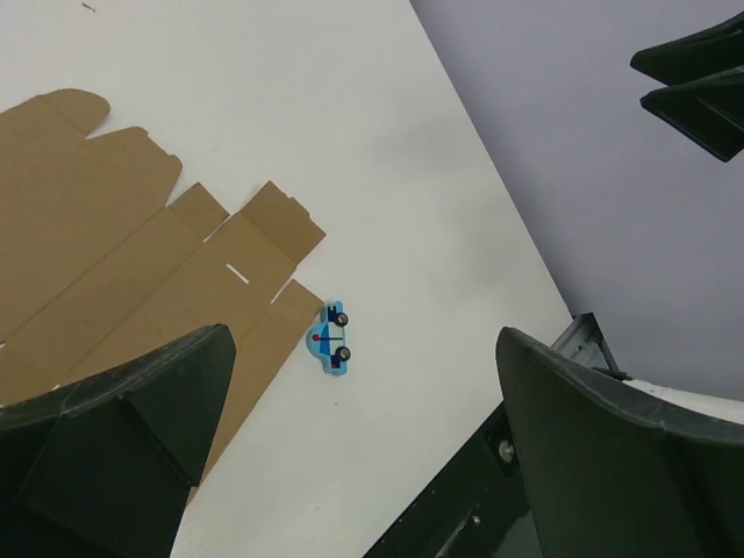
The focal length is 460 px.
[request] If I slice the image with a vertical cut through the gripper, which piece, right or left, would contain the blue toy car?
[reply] Left.
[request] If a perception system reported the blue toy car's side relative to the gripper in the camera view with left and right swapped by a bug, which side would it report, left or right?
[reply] Right.
